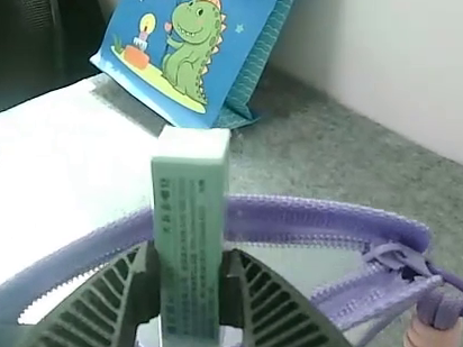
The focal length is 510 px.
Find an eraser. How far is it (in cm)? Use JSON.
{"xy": [191, 161], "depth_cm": 10.6}
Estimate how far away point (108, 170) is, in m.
0.447
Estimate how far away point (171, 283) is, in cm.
12.0
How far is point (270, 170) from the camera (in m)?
0.442
